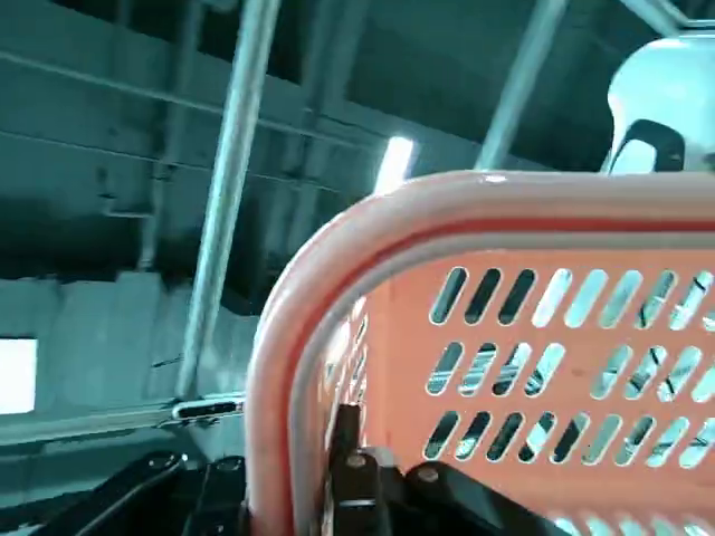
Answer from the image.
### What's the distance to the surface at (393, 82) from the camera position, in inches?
approx. 110.9in

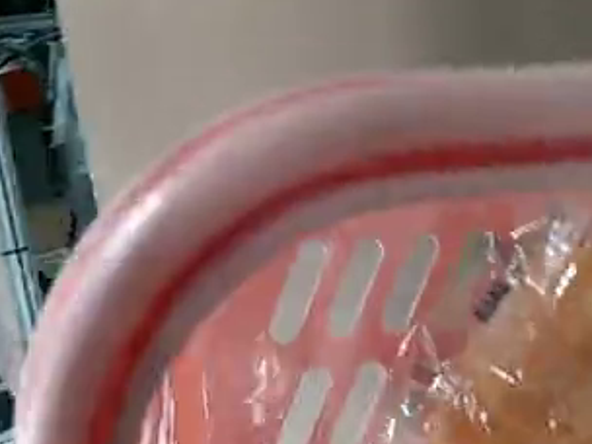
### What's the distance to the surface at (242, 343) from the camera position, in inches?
approx. 8.8in

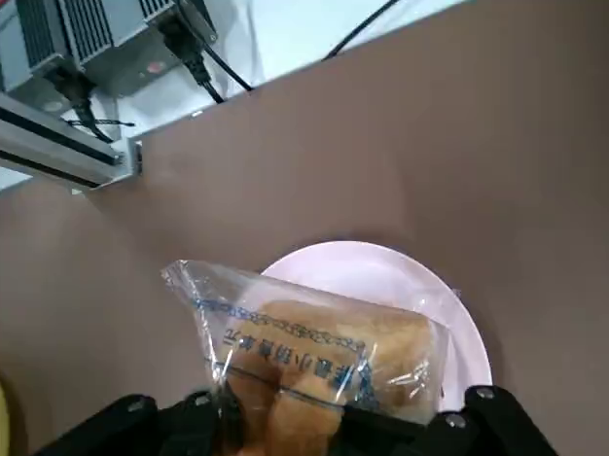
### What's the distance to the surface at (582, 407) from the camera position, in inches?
approx. 8.8in

